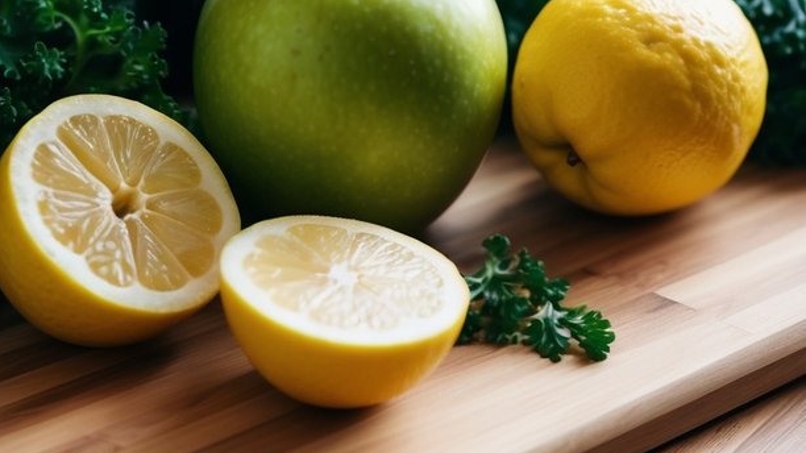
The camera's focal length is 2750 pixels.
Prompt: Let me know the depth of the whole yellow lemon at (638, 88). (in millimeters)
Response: I'd say 761 millimeters.

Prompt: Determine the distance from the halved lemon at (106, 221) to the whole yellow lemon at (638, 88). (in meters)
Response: About 0.154 meters.

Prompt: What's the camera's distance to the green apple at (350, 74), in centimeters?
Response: Somewhere near 73.6 centimeters.

